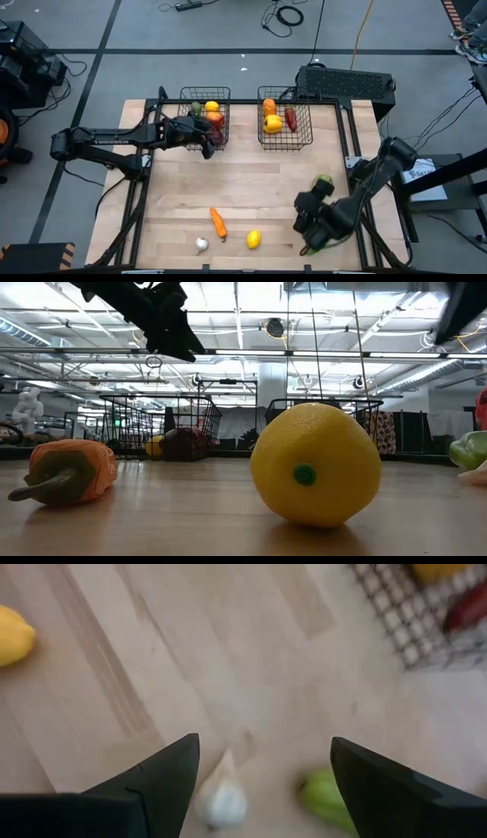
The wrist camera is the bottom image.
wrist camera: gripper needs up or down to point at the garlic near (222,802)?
down
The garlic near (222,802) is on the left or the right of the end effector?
left
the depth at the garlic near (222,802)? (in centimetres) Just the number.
20.4
